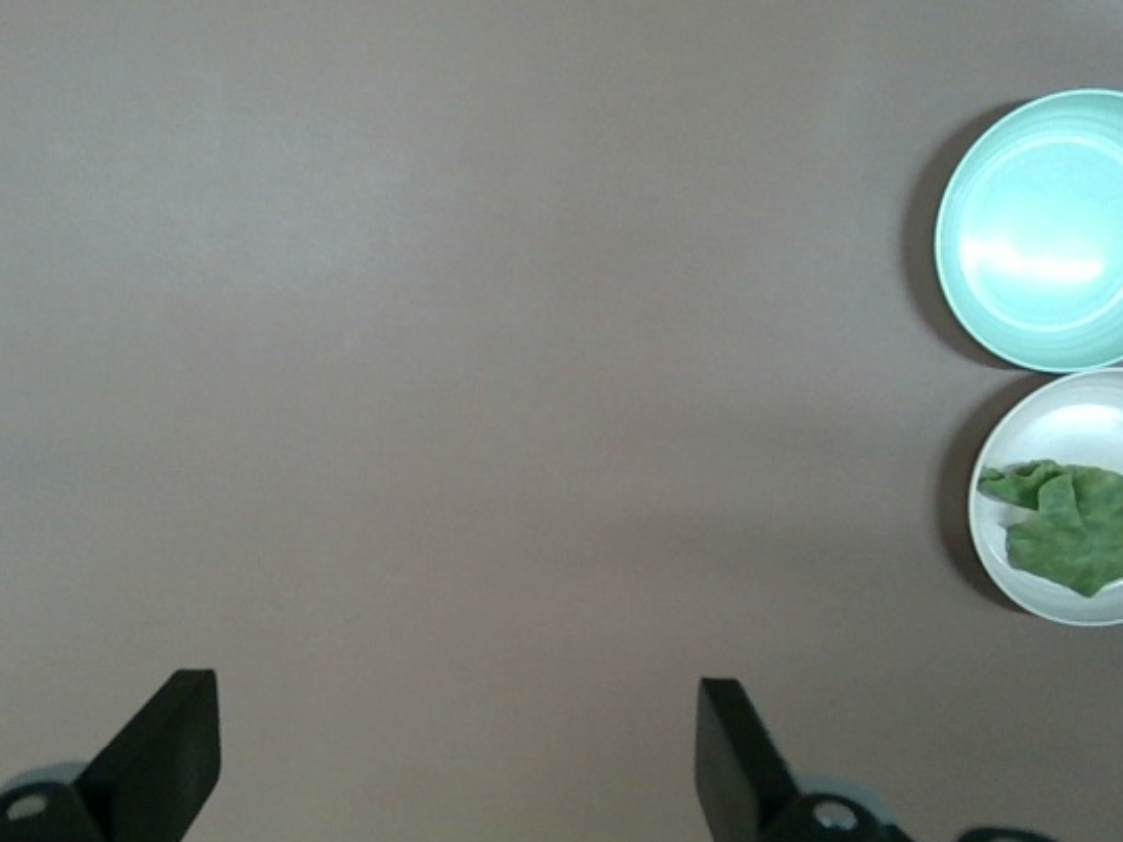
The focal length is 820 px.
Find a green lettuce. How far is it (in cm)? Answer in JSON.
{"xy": [1088, 536], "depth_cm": 61.1}
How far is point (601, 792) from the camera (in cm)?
66.8
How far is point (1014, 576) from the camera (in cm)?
62.2
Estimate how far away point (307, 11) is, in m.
0.591
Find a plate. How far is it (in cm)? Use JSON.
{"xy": [1056, 217], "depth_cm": 59.3}
